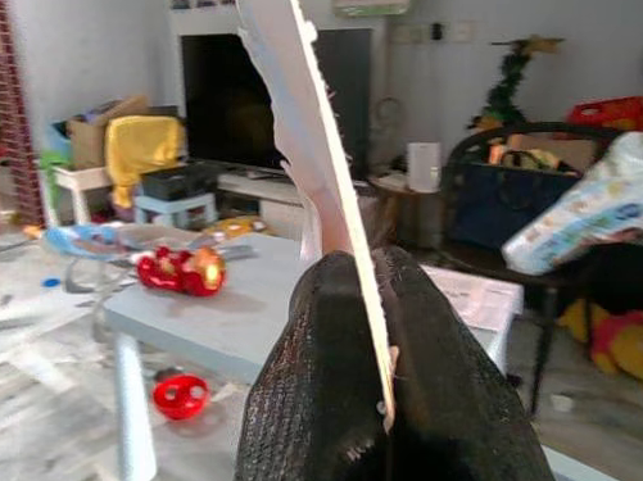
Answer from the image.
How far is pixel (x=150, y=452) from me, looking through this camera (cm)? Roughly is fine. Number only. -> 121
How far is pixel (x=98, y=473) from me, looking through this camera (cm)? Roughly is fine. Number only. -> 125
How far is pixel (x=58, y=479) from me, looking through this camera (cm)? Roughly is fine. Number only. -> 123
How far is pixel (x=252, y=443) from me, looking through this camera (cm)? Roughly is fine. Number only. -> 6
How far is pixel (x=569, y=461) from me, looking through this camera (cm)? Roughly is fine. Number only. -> 44
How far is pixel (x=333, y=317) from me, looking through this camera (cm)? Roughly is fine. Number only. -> 7
